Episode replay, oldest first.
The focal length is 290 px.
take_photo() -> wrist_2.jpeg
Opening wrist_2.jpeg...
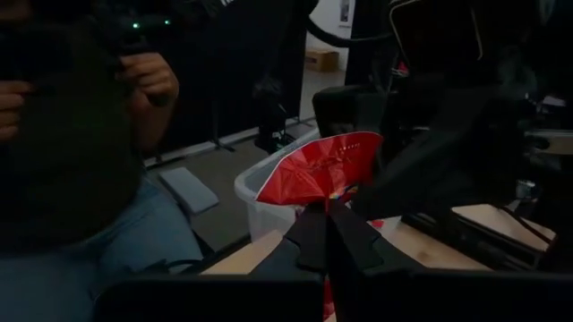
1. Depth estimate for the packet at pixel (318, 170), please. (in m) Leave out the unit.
0.12
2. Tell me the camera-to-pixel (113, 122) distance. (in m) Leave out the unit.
0.65
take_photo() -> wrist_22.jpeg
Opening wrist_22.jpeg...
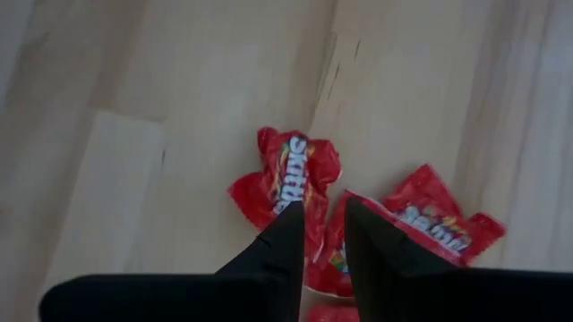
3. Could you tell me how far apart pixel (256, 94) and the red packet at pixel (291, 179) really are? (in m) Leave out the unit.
0.06
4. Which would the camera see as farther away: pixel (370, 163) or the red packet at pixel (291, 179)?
pixel (370, 163)
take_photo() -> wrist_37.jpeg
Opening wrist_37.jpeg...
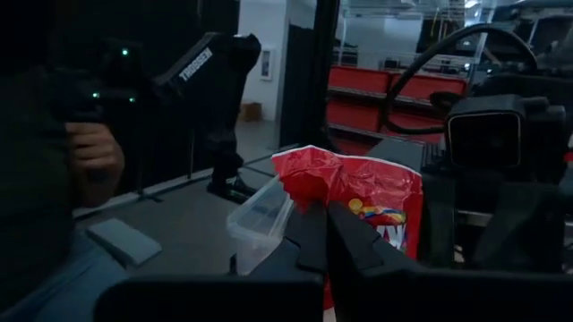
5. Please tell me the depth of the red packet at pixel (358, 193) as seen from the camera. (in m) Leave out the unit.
0.12
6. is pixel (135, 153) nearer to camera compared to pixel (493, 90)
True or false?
false
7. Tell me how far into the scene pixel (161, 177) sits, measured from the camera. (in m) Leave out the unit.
2.74
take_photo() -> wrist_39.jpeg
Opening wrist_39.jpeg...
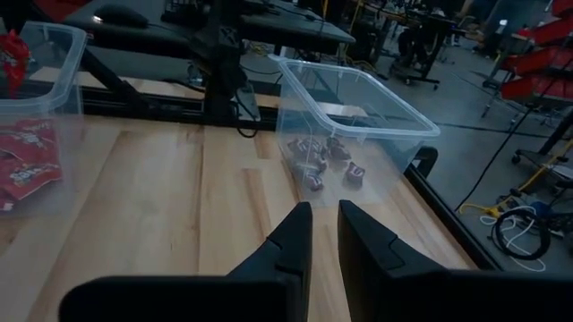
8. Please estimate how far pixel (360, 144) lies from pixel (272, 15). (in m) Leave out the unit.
0.69
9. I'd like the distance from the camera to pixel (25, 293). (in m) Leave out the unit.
0.26
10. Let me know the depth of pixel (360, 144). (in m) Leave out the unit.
0.37
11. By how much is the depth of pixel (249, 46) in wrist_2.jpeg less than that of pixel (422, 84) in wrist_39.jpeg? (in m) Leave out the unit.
1.98
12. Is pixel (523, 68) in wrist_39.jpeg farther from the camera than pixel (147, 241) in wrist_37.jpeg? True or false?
true
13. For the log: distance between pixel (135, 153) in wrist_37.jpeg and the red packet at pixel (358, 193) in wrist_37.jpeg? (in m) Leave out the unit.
2.68
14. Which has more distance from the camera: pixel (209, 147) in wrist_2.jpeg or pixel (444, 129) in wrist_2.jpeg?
pixel (209, 147) in wrist_2.jpeg
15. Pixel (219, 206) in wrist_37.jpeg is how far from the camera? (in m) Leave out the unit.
2.57
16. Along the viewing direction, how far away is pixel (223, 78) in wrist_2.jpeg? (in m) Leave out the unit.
2.57
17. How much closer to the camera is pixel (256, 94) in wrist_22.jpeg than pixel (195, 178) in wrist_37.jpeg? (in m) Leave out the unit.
2.89
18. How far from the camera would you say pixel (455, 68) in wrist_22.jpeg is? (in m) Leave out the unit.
0.21
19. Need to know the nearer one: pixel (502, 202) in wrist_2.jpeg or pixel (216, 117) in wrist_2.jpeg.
pixel (502, 202) in wrist_2.jpeg
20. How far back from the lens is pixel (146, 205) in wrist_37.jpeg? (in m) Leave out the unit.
2.41
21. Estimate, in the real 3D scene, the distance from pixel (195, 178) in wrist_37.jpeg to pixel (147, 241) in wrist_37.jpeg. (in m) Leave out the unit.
2.28
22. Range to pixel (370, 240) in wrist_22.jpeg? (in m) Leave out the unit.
0.07
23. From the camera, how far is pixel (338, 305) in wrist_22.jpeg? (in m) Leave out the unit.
0.19
